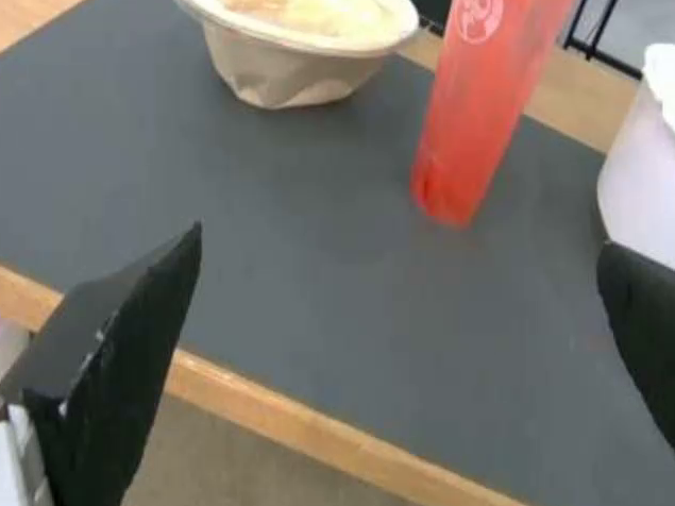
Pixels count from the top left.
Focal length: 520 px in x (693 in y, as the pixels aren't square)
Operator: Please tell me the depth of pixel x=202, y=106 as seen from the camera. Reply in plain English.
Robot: In camera coordinates, pixel x=202, y=106 has a depth of 39.5 centimetres.
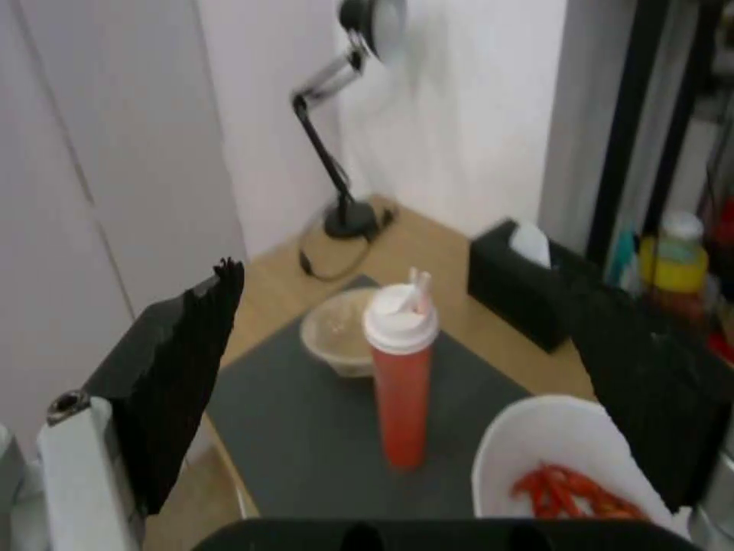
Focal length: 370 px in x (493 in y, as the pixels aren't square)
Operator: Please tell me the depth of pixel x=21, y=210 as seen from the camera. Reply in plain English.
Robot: In camera coordinates, pixel x=21, y=210 has a depth of 90.9 centimetres.
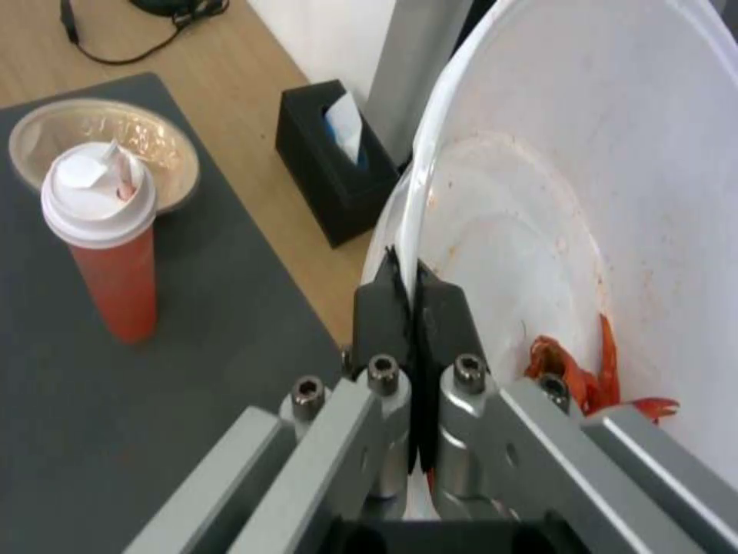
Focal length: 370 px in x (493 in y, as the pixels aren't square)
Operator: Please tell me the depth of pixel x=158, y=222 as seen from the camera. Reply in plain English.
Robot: In camera coordinates, pixel x=158, y=222 has a depth of 55.2 centimetres.
